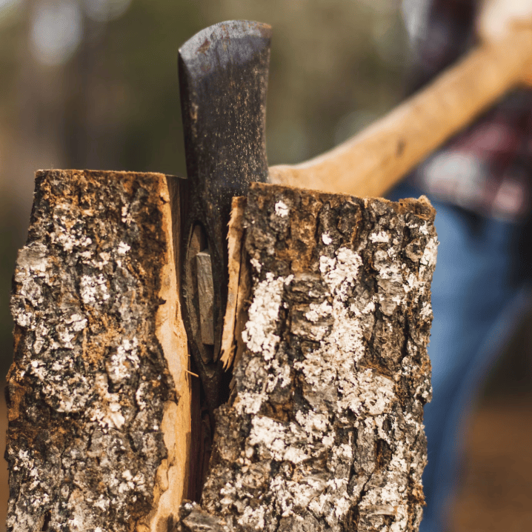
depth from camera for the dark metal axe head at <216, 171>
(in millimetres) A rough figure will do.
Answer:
The camera is 378 mm from the dark metal axe head at <216, 171>.
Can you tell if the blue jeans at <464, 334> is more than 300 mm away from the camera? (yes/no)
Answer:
Yes.
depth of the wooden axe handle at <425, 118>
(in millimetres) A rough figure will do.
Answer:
Estimated at 506 mm.
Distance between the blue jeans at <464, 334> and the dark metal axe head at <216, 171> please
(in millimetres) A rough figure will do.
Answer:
It's about 394 mm.
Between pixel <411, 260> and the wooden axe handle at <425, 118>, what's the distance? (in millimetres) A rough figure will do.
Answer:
Close to 164 mm.
